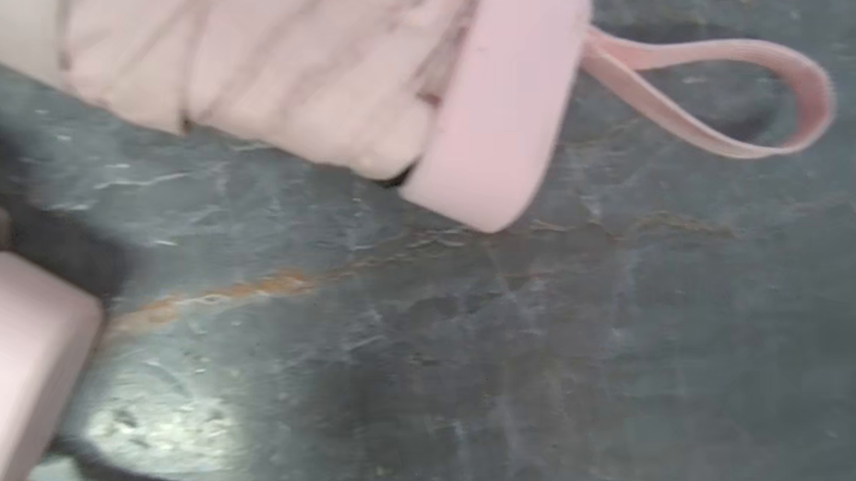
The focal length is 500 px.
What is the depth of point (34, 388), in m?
0.100
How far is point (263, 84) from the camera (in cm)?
9.0
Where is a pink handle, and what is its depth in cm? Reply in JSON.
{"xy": [614, 59], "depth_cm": 11.2}
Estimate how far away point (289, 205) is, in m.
0.126
